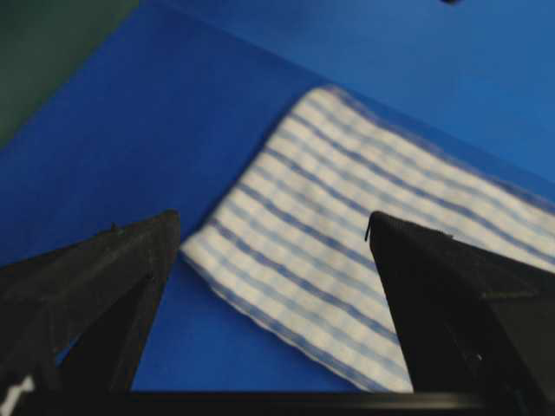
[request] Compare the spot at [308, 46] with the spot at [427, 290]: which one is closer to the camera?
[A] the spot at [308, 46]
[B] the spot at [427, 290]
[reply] [B]
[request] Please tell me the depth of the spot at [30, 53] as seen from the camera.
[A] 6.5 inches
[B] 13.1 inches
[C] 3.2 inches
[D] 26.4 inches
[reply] [B]
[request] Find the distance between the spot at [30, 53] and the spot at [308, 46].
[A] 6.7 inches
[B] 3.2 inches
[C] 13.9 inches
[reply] [A]
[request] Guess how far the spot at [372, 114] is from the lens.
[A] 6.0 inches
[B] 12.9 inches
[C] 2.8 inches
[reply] [B]
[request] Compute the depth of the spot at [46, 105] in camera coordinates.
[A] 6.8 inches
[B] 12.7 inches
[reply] [B]
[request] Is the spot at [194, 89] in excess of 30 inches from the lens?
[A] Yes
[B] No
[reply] [B]
